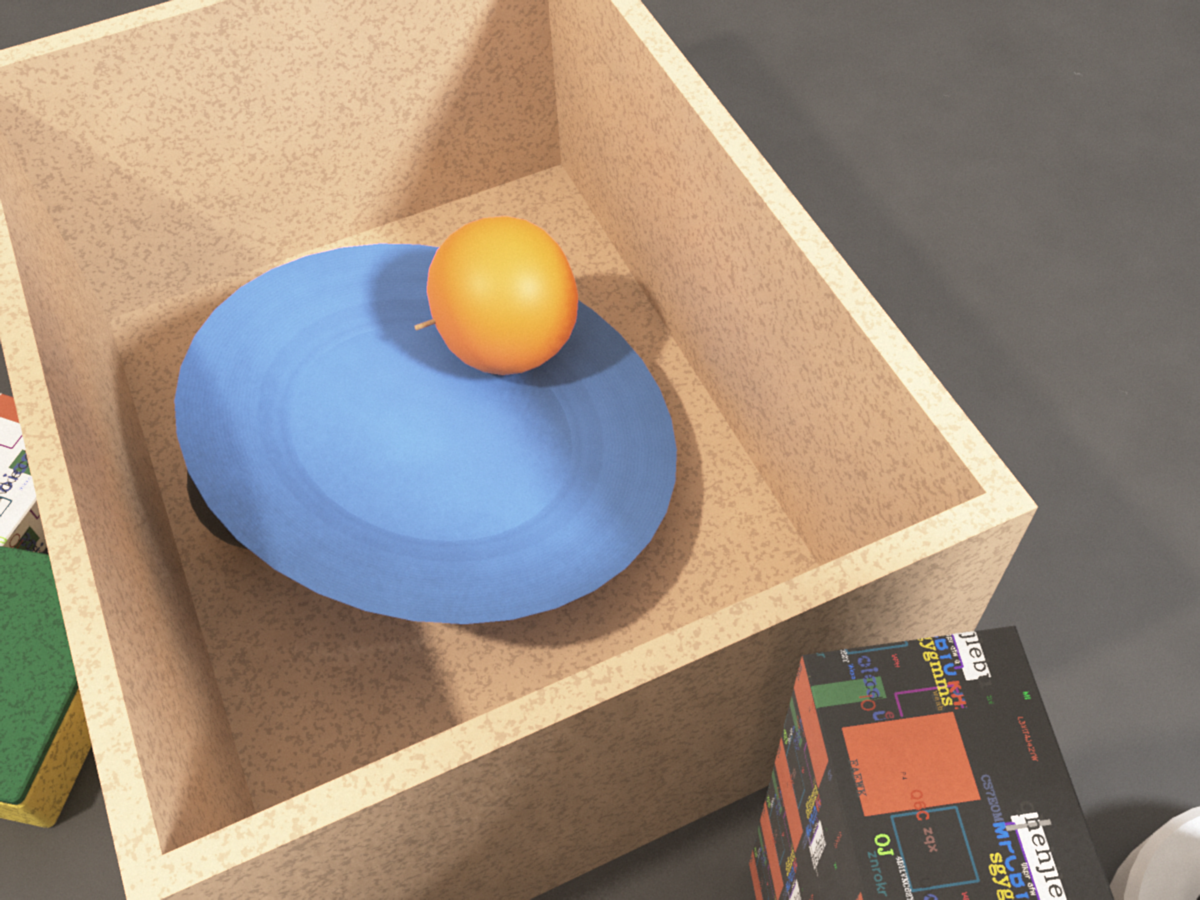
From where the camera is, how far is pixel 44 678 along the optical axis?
1.689ft

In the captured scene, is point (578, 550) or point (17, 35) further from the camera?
point (17, 35)

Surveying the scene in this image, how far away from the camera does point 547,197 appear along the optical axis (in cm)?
71.6

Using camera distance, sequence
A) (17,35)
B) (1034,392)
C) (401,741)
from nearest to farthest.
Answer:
(401,741) → (1034,392) → (17,35)

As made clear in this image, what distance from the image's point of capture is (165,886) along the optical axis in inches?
13.18

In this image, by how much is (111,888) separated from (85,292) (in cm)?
29.8

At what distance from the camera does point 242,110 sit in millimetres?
608

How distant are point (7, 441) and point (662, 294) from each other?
340 mm

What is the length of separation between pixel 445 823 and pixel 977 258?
458mm

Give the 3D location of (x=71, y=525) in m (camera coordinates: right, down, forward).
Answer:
(-0.177, 0.025, 0.402)

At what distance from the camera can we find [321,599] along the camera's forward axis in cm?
57.1

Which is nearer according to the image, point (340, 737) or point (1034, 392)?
point (340, 737)

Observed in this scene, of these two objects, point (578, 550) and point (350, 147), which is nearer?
point (578, 550)

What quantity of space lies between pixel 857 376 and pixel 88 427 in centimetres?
30.5

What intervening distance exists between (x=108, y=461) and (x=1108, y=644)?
1.463ft

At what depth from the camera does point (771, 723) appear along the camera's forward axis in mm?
450

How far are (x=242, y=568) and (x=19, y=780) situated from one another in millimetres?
136

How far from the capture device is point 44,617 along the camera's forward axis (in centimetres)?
53.1

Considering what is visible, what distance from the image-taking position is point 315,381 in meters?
0.57

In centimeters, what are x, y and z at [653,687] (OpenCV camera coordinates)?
(1.6, 7.3, 37.0)

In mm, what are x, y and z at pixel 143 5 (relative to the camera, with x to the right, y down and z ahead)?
(-318, -310, 838)

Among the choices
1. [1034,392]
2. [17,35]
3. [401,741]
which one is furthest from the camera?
[17,35]

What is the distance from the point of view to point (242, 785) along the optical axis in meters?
0.51
